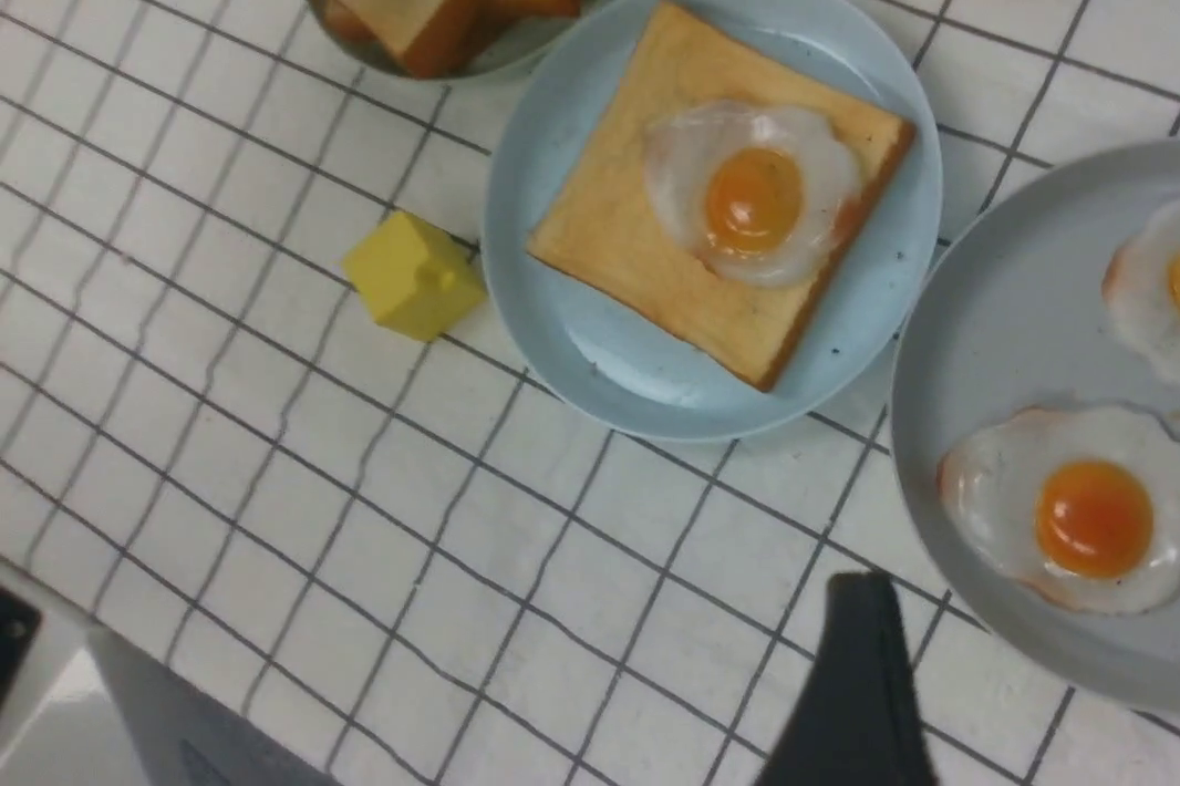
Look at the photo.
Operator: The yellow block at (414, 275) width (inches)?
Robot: About 2.0 inches
